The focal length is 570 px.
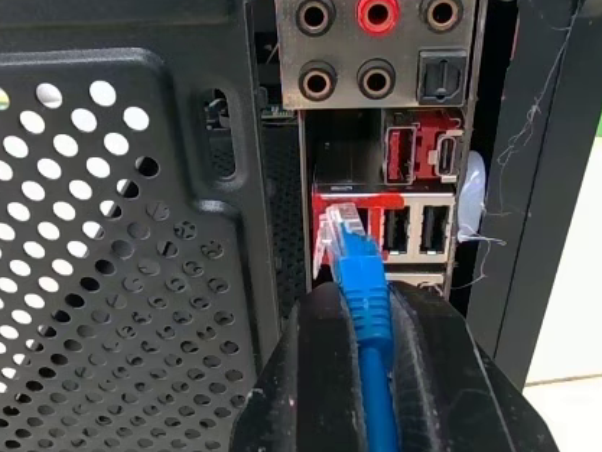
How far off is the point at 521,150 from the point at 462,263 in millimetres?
32

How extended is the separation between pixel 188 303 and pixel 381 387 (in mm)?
75

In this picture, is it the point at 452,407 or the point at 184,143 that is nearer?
the point at 452,407

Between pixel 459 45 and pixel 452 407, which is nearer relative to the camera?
pixel 452 407

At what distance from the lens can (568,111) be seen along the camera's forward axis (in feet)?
0.376

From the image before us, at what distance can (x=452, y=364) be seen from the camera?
0.069 meters

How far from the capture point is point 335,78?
0.113 meters

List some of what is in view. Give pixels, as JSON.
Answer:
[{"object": "thin bright-blue ethernet cable", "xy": [373, 379]}, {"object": "perforated black mesh grille", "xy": [52, 264]}]

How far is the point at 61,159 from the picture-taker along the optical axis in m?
0.119

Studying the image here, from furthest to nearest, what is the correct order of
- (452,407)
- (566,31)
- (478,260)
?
(478,260) → (566,31) → (452,407)

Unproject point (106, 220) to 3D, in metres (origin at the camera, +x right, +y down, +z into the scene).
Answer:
(-0.044, -0.001, 0.129)

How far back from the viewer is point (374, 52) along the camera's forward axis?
11.1 centimetres

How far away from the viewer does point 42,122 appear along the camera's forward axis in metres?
0.114

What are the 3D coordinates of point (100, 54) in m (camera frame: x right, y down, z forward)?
(-0.038, -0.032, 0.108)

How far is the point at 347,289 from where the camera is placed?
0.095 metres

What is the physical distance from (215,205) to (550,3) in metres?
0.077

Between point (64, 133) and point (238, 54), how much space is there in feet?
0.129

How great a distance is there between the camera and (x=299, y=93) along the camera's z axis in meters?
0.114
